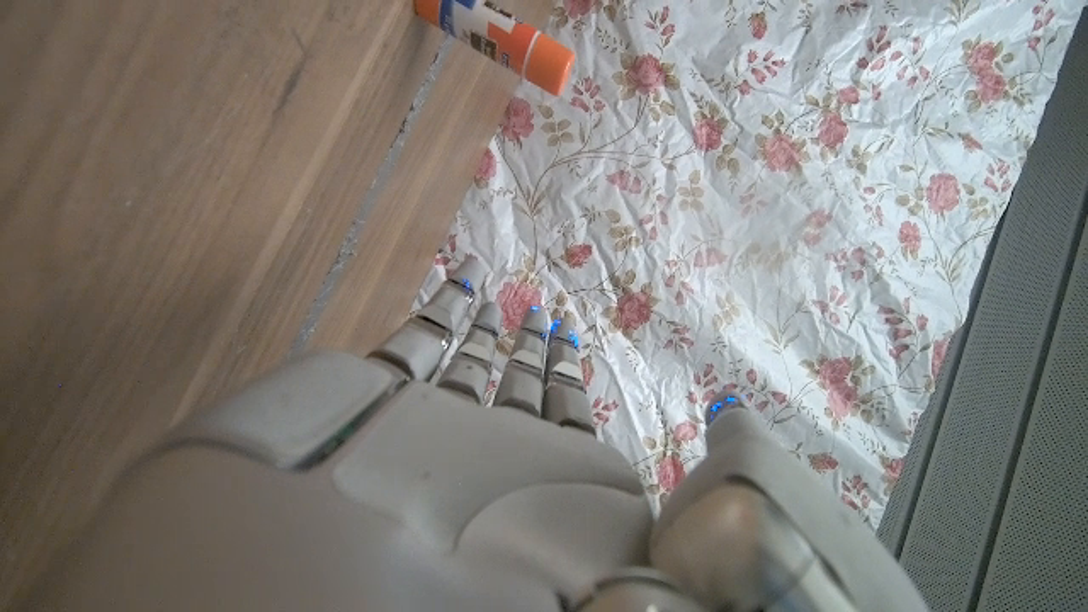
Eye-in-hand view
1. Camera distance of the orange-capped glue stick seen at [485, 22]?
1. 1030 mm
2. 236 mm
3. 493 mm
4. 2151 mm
2
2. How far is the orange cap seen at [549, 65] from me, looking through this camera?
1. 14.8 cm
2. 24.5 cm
2
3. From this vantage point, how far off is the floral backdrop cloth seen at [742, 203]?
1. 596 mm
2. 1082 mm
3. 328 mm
1
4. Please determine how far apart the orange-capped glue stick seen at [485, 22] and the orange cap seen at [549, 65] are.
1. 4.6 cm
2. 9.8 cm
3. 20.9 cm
1
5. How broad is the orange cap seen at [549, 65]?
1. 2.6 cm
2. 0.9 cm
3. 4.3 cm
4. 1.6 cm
1
